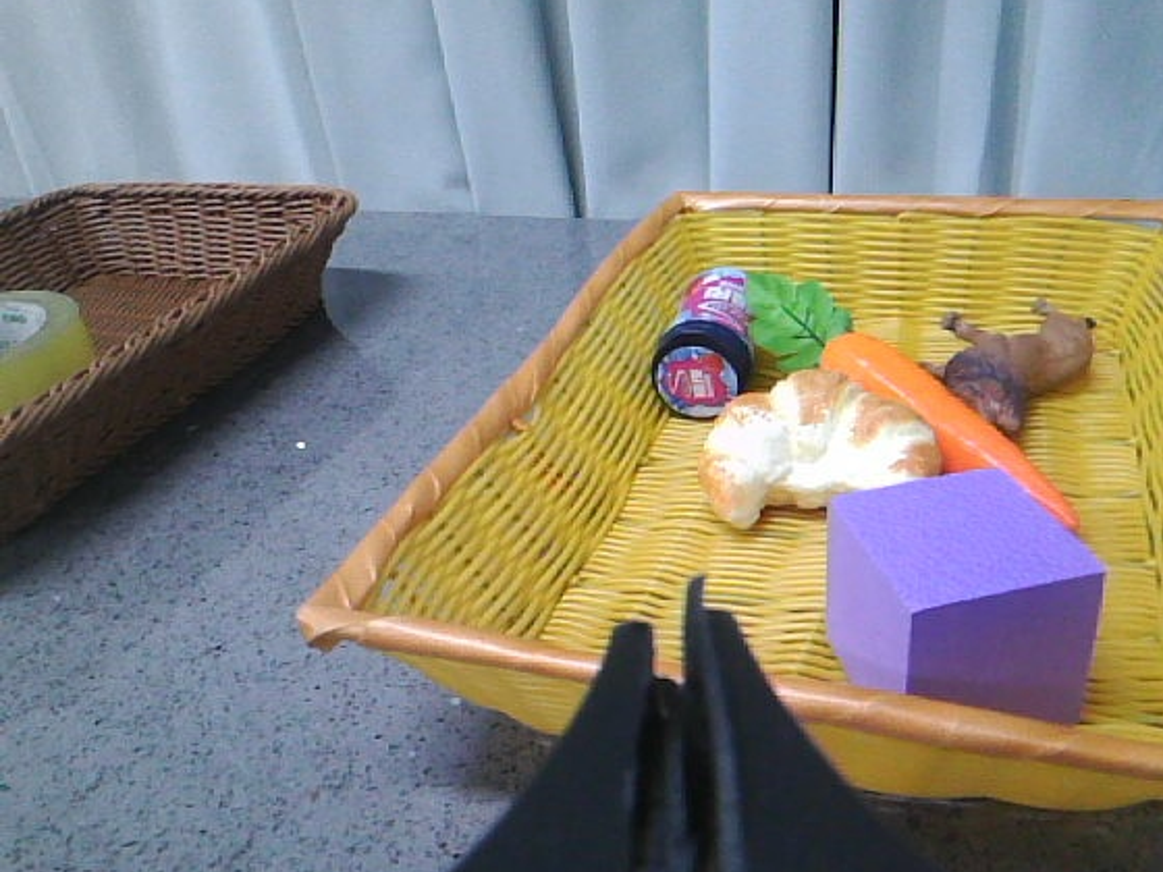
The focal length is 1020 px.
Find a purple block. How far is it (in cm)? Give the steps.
Position in the image: (962, 594)
Edges: (830, 559), (1100, 609)
Span in pixels = √((1100 - 830)² + (609 - 559)²) = 275 px
True span ≈ 7.9 cm
Distance from the camera = focal length · true span / span in pixels = 1020 · 7.9 / 275 = 29.3 cm
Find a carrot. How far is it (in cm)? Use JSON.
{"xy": [970, 441], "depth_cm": 42.1}
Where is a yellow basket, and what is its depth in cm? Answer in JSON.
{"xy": [555, 524], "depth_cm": 40.5}
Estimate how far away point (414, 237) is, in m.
0.781
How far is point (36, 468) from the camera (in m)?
0.448
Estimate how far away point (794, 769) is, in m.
0.081
